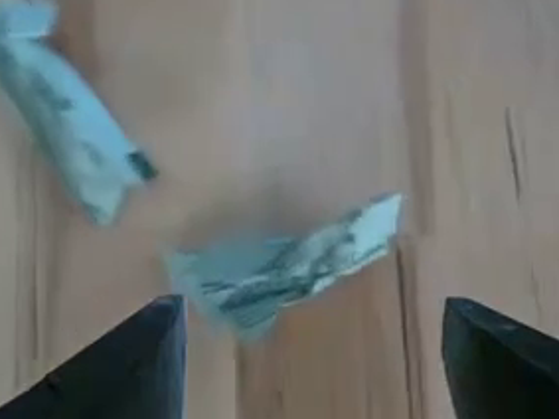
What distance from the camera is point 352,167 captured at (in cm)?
14.1

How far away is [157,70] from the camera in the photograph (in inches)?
5.79

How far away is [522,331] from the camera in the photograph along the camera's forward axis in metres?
0.09

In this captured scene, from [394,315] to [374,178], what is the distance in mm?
30

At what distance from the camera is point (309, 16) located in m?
0.14

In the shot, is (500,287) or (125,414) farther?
(500,287)

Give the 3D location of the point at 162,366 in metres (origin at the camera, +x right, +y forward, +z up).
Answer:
(-0.016, 0.089, -0.022)

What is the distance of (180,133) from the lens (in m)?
0.15

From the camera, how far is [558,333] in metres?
0.14

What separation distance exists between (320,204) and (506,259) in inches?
1.61

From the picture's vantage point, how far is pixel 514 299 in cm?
13.6

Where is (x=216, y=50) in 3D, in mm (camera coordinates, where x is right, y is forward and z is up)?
(-15, 146, 36)

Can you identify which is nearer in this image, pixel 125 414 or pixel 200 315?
pixel 125 414

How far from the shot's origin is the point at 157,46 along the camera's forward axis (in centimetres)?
14.8

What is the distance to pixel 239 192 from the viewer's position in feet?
0.47

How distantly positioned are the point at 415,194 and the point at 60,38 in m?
0.09

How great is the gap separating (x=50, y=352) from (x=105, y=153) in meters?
0.05

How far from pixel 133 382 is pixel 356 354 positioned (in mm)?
72

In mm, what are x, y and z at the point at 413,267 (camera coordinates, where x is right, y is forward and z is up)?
(29, 139, -12)

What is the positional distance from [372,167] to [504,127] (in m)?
0.03

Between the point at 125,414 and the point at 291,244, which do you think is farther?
the point at 291,244
